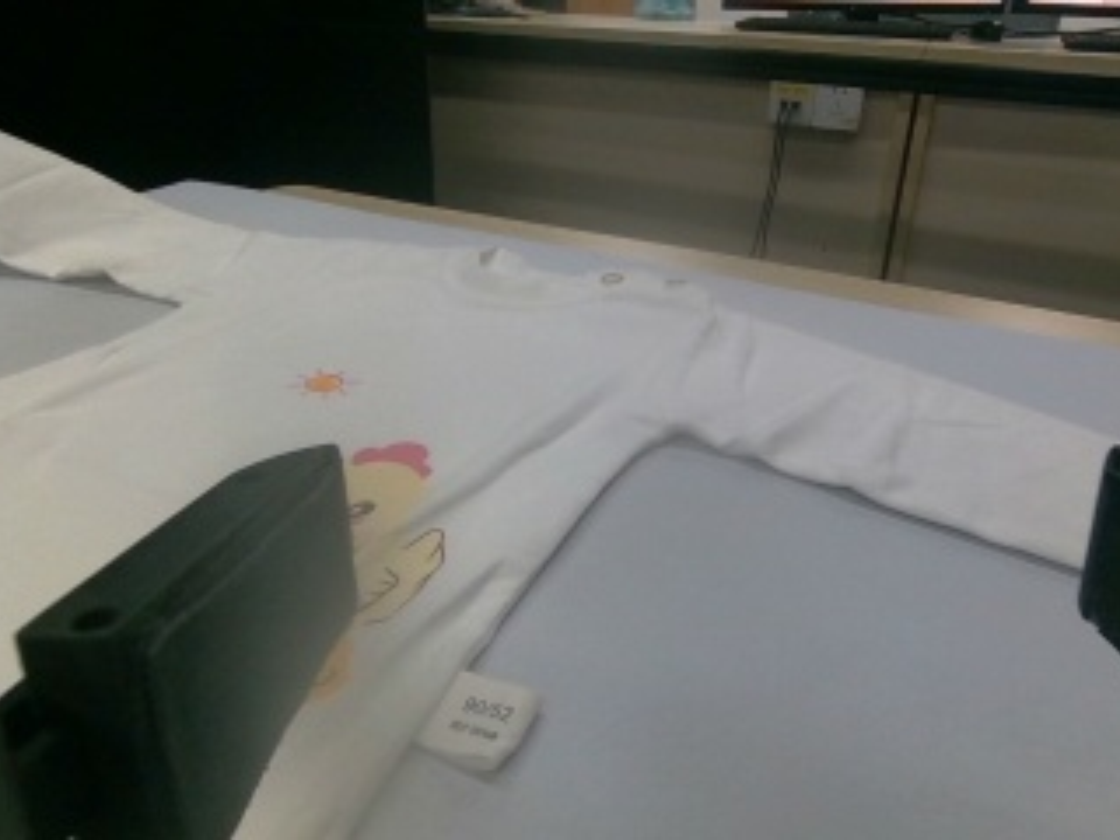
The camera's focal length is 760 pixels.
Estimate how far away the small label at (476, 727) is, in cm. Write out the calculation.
Real size ≈ 2.2 cm
Opposite edges: (455, 765), (502, 683)
Size in pixels = √((502 - 455)² + (765 - 683)²) = 95 px
Depth = focal length × real size / size in pixels = 760 × 2.2 / 95 = 17.6 cm
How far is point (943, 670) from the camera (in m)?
0.201
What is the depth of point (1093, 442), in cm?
29.9
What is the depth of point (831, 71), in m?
1.349
